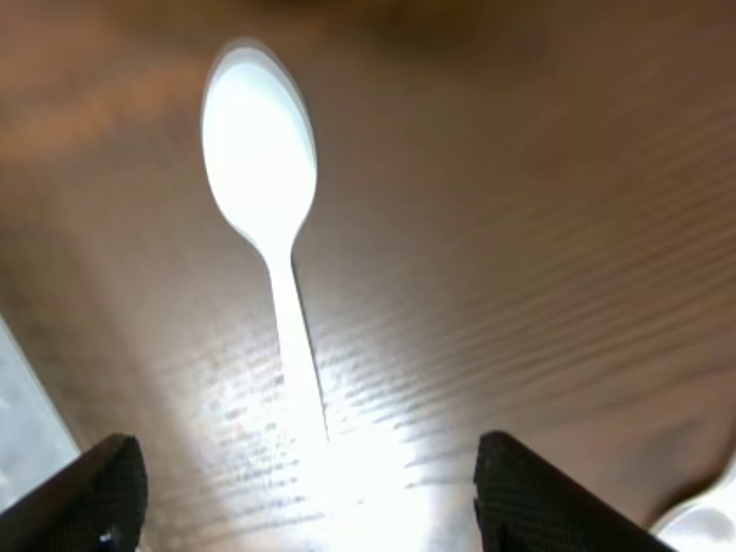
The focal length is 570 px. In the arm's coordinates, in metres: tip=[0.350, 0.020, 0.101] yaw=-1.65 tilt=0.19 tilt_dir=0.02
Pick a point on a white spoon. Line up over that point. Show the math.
White spoon: pixel (260, 156)
Where the gripper would land: (307, 291)
Error right in the image ≈ -0.017 m
Error up in the image ≈ 0.048 m
Image right, in the arm's axes = (cos(yaw), sin(yaw)) = (cos(-1.65), sin(-1.65)) = (-0.079, -0.997)
Image up, in the arm's axes = (-sin(yaw), cos(yaw)) = (0.997, -0.079)
Move = error right * image right + error up * image up = -0.017 * (-0.079, -0.997) + 0.048 * (0.997, -0.079) = (0.049, 0.013) m
Target = tip + move = (0.350, 0.020) + (0.049, 0.013) = (0.399, 0.033) m
Distance to move = sqrt(0.049^2 + 0.013^2) = 0.051 m
Lined up already (within 0.02 m)? 0.051 >= 0.02, so no
